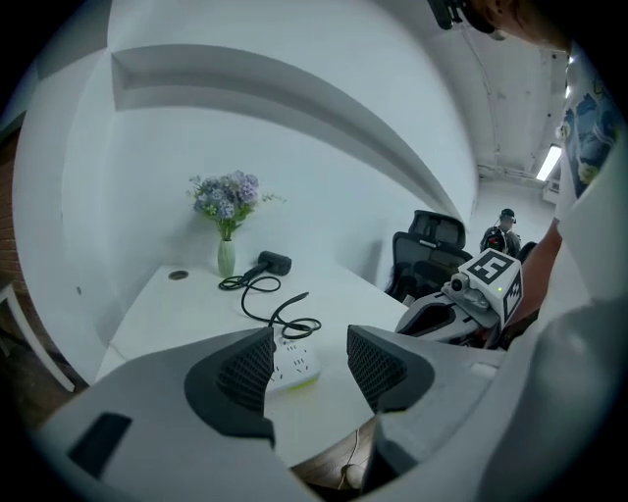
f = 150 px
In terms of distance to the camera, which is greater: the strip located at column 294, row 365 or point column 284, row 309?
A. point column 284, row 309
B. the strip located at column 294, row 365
A.
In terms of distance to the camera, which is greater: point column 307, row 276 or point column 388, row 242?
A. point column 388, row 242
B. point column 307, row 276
A.
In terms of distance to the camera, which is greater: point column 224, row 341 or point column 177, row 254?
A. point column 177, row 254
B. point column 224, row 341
A.
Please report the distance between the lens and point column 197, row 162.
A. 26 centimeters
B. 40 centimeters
B.
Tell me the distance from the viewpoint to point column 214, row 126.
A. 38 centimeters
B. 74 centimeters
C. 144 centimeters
A.
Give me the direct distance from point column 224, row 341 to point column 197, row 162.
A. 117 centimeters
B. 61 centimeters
B.
